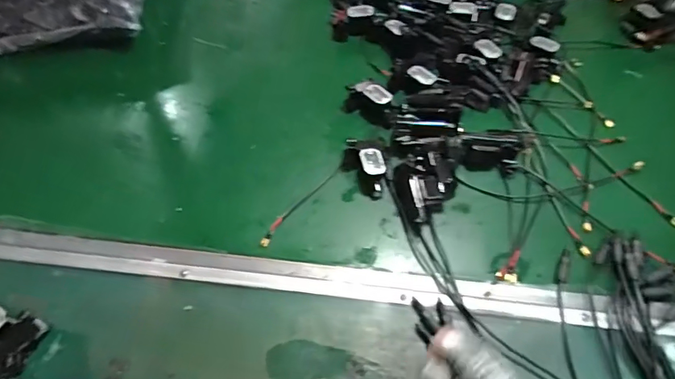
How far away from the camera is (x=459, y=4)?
788 mm

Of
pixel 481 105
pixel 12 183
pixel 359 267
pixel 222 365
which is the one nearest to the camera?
pixel 222 365

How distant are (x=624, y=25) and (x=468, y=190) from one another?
0.472 meters

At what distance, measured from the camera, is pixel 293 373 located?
1.525 ft

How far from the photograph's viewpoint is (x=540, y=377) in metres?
0.462

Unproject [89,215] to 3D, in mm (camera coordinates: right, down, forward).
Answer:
(-451, 47, 811)

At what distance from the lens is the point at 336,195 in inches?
23.42

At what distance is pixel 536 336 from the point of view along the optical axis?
0.483m

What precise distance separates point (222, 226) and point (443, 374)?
33.5 cm

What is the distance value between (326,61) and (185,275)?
0.420 metres

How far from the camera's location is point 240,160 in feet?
2.106

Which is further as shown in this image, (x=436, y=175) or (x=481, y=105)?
(x=481, y=105)

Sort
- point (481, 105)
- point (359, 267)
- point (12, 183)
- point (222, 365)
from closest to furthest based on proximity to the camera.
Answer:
point (222, 365) < point (359, 267) < point (481, 105) < point (12, 183)

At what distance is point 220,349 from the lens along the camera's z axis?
48.0 centimetres

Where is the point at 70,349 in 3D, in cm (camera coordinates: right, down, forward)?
(-29.4, 17.6, 48.8)

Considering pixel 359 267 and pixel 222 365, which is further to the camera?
pixel 359 267

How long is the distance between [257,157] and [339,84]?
188mm

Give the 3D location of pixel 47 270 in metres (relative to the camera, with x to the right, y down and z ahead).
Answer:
(-0.354, 0.099, 0.542)

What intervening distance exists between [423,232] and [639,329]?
249mm

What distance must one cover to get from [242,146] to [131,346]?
0.303 meters

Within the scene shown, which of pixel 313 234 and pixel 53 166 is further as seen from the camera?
pixel 53 166

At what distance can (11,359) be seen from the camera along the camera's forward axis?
460mm

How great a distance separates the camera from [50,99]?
809 mm
